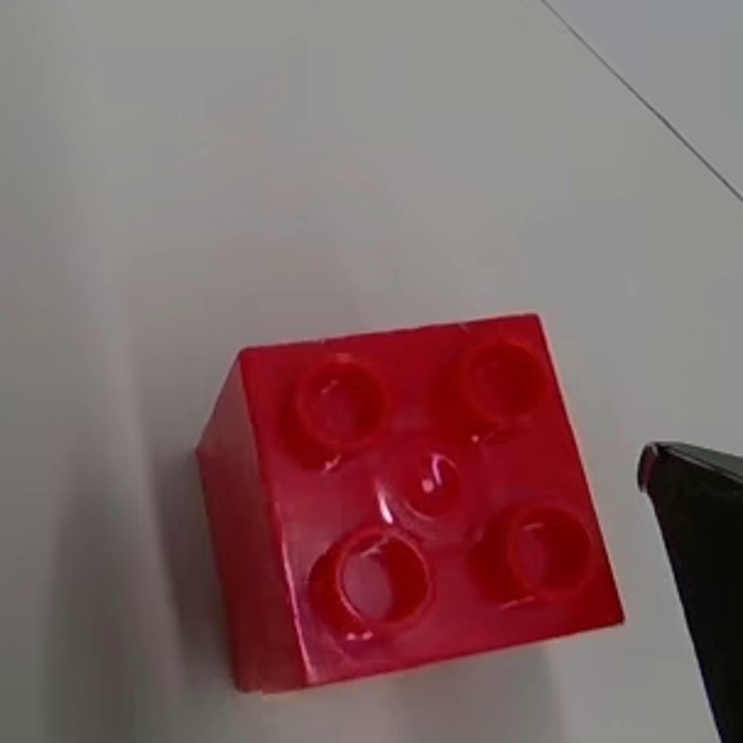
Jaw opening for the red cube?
The red cube: about 1.6 inches.
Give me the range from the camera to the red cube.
That's 3.8 inches.
